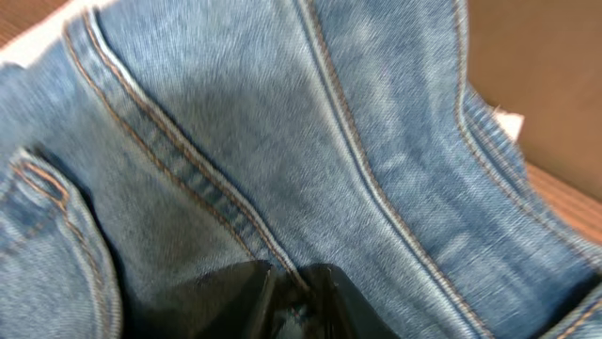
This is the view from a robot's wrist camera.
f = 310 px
| camera distance difference pixel <556, 91> vs the jeans at <283, 123> | 6.6 cm |
| camera range to pixel <336, 114> | 9.2 cm |
| pixel <283, 141> distance from lens | 9.4 cm |
